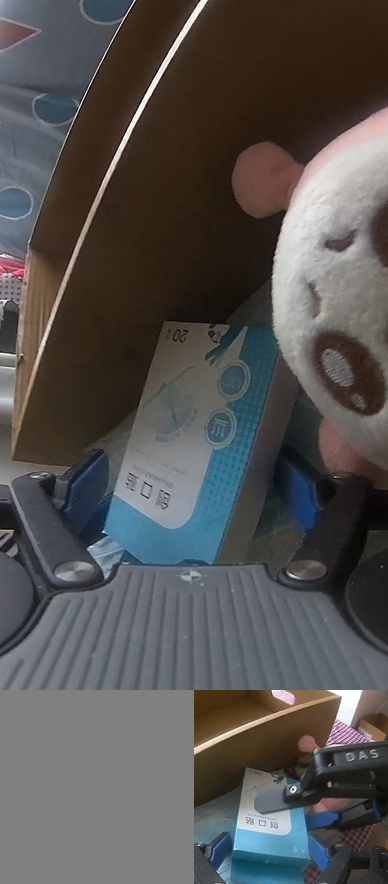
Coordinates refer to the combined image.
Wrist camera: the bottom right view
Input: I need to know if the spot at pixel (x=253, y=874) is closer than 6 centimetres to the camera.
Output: No
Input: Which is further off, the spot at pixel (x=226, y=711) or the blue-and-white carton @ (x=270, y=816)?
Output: Farther: the spot at pixel (x=226, y=711)
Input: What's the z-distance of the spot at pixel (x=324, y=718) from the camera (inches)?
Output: Roughly 11.4 inches from the viewpoint.
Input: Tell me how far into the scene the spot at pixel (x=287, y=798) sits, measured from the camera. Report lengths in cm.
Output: About 14.3 centimetres.
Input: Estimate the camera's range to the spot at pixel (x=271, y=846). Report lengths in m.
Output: Estimated at 0.140 metres.
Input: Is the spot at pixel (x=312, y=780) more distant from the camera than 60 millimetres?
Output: Yes
